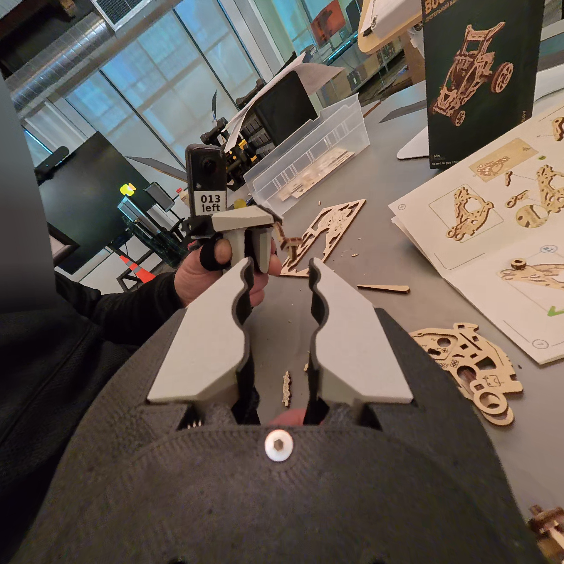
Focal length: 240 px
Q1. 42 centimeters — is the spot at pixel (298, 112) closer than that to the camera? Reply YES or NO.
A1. NO

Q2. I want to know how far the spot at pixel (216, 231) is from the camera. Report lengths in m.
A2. Along the camera's viewing axis, the spot at pixel (216, 231) is 0.205 meters out.

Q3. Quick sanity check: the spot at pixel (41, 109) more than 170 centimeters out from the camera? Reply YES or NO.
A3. YES

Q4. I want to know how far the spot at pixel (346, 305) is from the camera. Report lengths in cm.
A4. The spot at pixel (346, 305) appears at a camera distance of 9.5 centimeters.

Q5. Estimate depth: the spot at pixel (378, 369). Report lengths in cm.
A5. The spot at pixel (378, 369) lies at roughly 7.0 centimeters from the camera.

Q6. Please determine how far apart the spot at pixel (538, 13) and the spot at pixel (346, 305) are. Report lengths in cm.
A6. The vector from the spot at pixel (538, 13) to the spot at pixel (346, 305) has a length of 29.5 centimeters.

